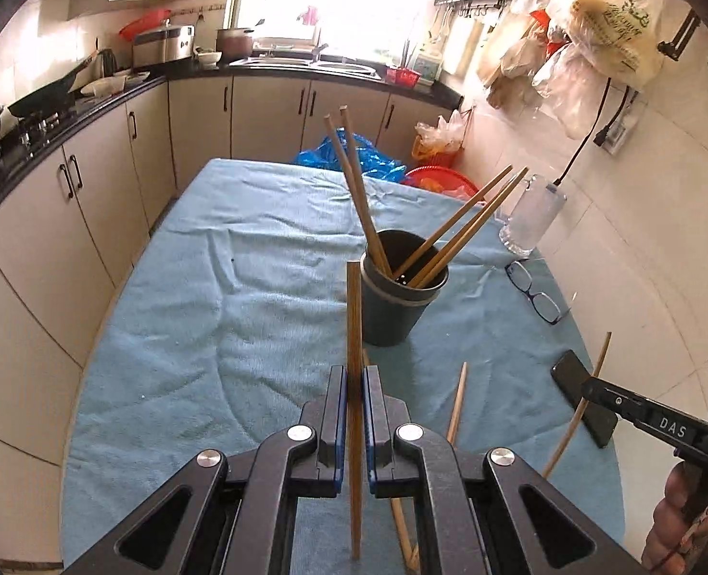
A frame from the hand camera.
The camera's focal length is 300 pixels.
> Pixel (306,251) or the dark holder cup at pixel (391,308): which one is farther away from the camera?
pixel (306,251)
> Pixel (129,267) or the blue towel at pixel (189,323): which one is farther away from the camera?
pixel (129,267)
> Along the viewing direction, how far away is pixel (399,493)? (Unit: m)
0.062
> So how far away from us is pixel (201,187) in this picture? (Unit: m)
0.435
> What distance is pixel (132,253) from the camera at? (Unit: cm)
108.2
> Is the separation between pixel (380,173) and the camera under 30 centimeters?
nope
